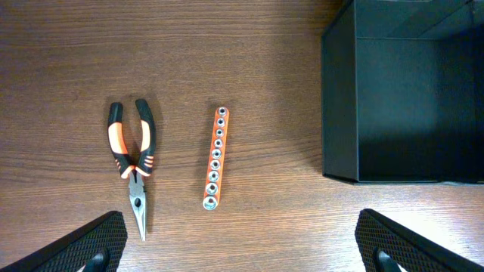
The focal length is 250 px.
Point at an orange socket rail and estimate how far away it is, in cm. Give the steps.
Position in the image: (221, 123)
Endpoints: (210, 209), (222, 107)
Size in pixels = √((222 − 210)² + (209 − 107)²) = 103 px
Actual size ≈ 12.1 cm
Distance = focal length × actual size ÷ size in pixels = 250 × 12.1 ÷ 103 = 29.4 cm
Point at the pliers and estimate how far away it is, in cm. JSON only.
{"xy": [133, 171], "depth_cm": 28.5}
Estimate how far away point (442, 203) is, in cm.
30.5
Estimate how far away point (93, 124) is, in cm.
30.2
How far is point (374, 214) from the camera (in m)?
0.09
